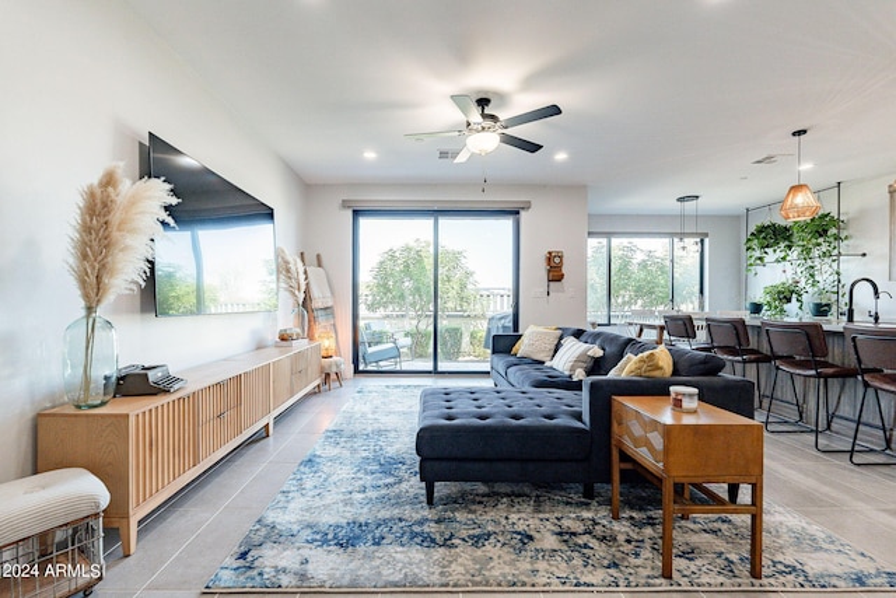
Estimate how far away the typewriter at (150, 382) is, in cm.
213.1
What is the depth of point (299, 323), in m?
5.094
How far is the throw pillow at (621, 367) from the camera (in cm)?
286.5
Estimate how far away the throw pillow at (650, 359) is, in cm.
252.1
